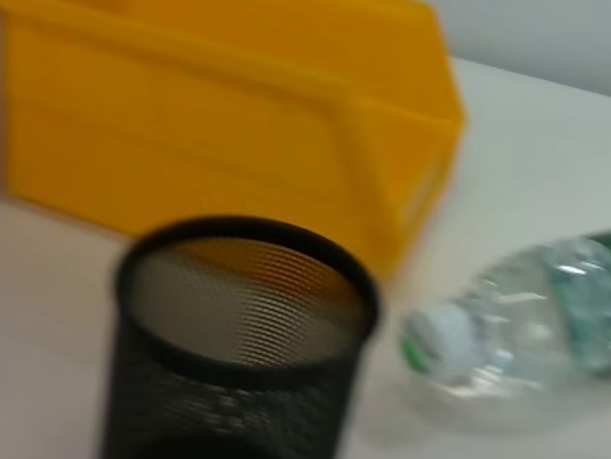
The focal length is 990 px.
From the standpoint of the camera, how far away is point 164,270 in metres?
0.321

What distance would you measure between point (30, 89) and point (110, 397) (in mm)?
222

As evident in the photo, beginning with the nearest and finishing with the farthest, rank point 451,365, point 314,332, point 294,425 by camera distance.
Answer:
point 294,425, point 314,332, point 451,365

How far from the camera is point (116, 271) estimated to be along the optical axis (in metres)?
0.291

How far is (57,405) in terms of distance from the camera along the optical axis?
390 mm

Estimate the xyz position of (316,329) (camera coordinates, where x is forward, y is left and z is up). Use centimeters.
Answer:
(33.1, -0.3, -3.3)

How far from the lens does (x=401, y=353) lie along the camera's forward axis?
45.2 cm

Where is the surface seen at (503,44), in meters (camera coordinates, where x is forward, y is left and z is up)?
(0.812, -0.162, 0.151)

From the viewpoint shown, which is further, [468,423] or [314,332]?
[468,423]

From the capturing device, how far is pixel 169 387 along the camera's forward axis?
27.6 centimetres

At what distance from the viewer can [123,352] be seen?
0.931ft

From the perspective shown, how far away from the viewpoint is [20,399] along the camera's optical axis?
1.278 ft

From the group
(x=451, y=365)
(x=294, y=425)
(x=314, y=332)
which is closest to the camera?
(x=294, y=425)

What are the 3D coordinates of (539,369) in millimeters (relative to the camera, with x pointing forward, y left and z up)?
(428, -98, -59)

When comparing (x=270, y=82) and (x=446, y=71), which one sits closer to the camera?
(x=270, y=82)

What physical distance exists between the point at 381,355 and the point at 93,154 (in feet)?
0.549

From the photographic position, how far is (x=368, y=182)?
1.398ft

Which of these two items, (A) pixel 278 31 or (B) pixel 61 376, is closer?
(B) pixel 61 376

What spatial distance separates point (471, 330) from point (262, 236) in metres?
0.116

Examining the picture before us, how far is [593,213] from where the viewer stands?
0.599 metres

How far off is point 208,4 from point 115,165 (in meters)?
0.125

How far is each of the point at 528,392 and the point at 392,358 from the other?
0.060 metres
